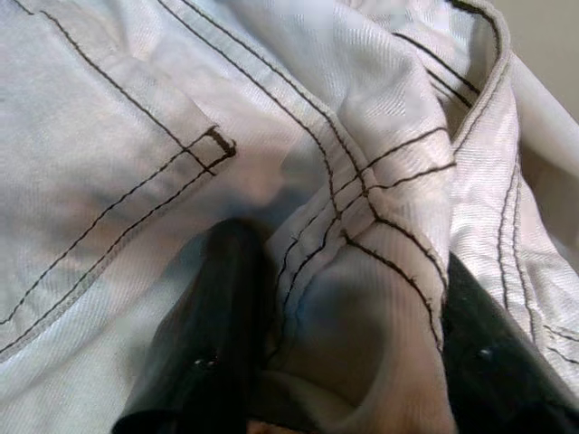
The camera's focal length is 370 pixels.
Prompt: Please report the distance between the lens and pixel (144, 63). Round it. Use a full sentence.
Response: In this image, the depth of pixel (144, 63) is roughly 9 cm.

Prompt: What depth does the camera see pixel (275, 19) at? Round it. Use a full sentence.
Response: From the viewpoint of this photo, pixel (275, 19) is 9 cm away.

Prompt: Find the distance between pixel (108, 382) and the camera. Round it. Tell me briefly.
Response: The distance from the camera to pixel (108, 382) is 9 cm.

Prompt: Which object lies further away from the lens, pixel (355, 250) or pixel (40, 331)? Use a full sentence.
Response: In this photo, of pixel (355, 250) and pixel (40, 331), the more distant one is pixel (40, 331).

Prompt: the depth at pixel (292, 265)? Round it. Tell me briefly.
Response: The picture puts pixel (292, 265) at a depth of 8 cm.

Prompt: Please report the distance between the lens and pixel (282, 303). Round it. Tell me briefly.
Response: Pixel (282, 303) lies at roughly 8 cm from the camera.

